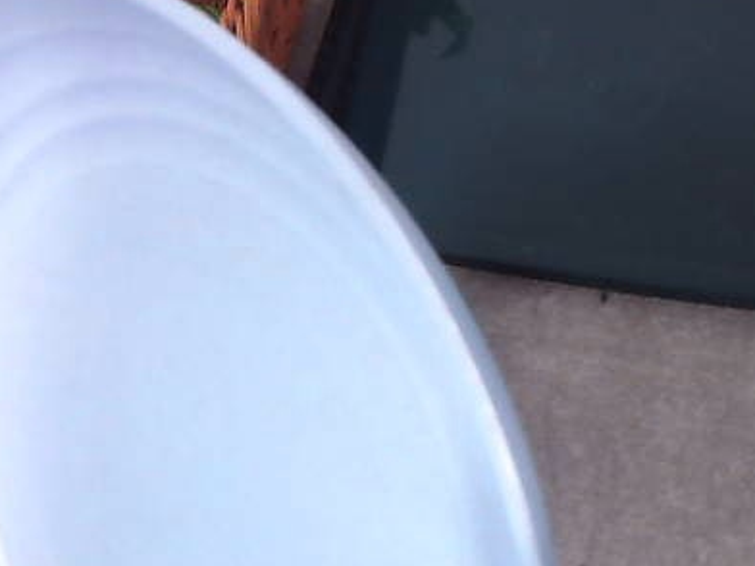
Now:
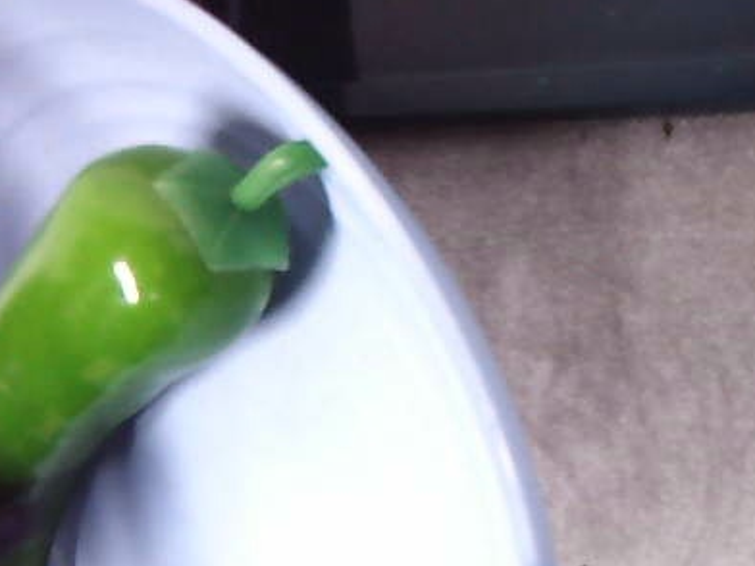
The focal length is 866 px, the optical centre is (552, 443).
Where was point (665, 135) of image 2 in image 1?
[601, 300]
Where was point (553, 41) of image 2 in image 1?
[539, 229]
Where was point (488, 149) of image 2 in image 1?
[478, 285]
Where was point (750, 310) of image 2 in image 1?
[640, 418]
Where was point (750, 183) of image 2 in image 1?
[652, 339]
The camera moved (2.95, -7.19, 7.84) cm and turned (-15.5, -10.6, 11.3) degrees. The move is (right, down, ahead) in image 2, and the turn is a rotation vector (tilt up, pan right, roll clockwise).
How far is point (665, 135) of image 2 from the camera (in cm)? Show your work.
Match in image 1: (601, 300)
Lens distortion: small
With the camera's turn undone = (601, 300) rotated by (15.5, 10.6, -11.3) degrees = (719, 10)
Disparity in y = 10 - 135 = -125 px
Pixels from centre = 10 - 443 = -433 px
Depth = (focal length * move down - pixels from centre * move ahead) / disparity = (866 * (-7.19) - (-433) * 7.84) / (-125) = (-6226.54 - (-3394.72)) / (-125) = -2831.82 / (-125) = 22.7 cm
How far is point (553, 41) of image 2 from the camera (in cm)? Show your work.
Match in image 1: (539, 229)
Lens distortion: small
With the camera's turn undone = (539, 229) rotated by (15.5, 10.6, -11.3) degrees = (636, -56)
Disparity in y = -56 - 41 = -97 px
Pixels from centre = -56 - 443 = -499 px
Depth = (focal length * move down - pixels from centre * move ahead) / disparity = (866 * (-7.19) - (-499) * 7.84) / (-97) = (-6226.54 - (-3912.16)) / (-97) = -2314.38 / (-97) = 23.9 cm
